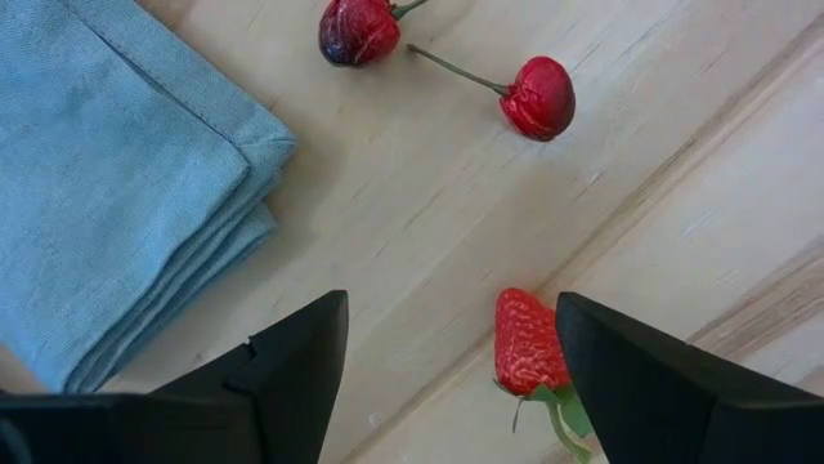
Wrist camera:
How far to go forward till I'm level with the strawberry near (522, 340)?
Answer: around 1.4 cm
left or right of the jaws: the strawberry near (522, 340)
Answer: right
